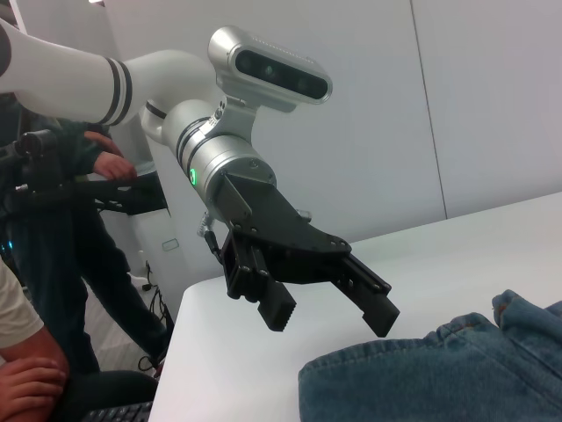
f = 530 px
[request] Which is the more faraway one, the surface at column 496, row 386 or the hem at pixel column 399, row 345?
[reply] The hem at pixel column 399, row 345 is deeper.
